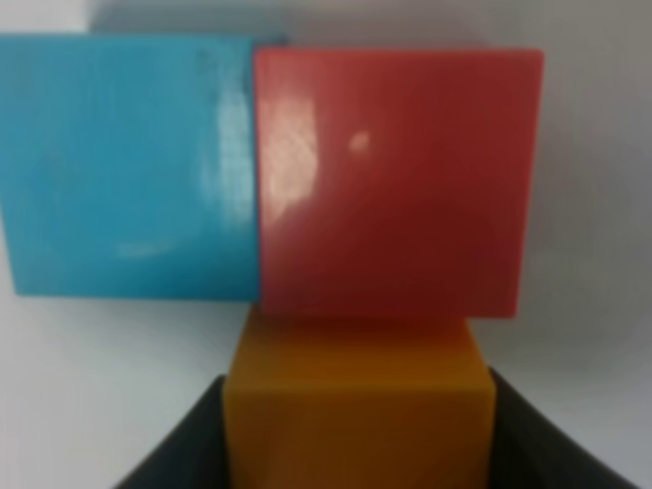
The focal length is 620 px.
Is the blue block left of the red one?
Yes, it is.
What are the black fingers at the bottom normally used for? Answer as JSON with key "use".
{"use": "gripping and holding objects"}
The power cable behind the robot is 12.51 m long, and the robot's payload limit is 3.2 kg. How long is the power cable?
The power cable is 12.51 m long.
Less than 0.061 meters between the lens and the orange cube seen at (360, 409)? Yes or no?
No.
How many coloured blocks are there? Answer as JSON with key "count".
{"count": 3}
